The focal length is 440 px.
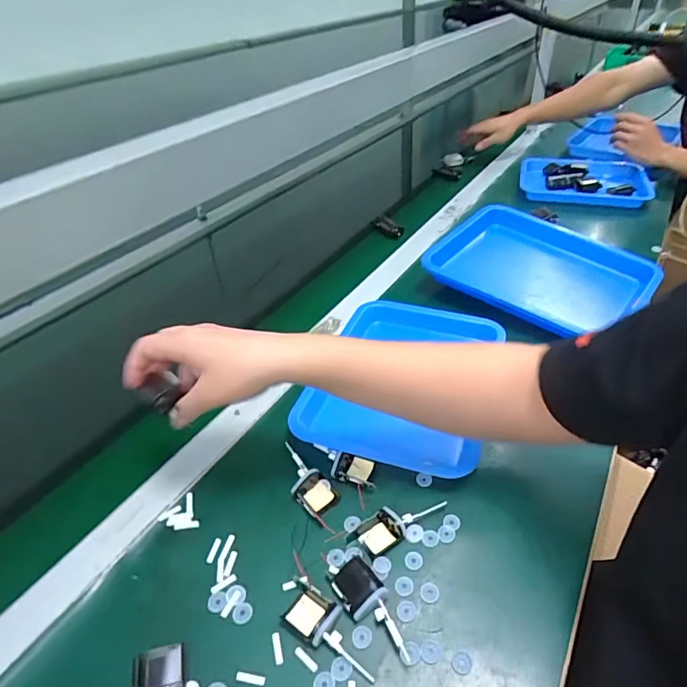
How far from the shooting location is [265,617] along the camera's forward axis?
382 mm

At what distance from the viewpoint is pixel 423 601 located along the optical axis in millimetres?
378

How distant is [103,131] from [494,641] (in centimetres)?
92.9

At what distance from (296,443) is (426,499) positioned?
0.16 meters

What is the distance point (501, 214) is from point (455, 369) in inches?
21.28

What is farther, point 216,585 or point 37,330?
point 37,330

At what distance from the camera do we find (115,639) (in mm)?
377

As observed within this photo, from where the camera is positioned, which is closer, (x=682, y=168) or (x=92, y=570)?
(x=92, y=570)

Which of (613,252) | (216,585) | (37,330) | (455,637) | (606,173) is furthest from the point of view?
(606,173)

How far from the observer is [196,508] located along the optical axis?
0.47 m

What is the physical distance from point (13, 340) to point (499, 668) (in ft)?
3.19

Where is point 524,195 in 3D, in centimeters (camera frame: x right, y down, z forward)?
(41.2, -32.9, 98.7)

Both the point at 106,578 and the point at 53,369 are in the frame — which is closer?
the point at 106,578

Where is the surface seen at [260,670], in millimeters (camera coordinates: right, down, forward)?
(-66, 268, 351)

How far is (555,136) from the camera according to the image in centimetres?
132.6

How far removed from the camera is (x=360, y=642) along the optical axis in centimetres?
35.7

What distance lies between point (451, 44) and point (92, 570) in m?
0.97

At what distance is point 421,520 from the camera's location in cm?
43.2

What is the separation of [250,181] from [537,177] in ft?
2.33

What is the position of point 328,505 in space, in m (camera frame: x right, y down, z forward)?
(-0.013, 0.172, 0.460)

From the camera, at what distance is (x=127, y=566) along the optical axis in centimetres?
42.9

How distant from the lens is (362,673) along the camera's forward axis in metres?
0.34

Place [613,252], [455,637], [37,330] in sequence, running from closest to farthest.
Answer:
[455,637] → [613,252] → [37,330]
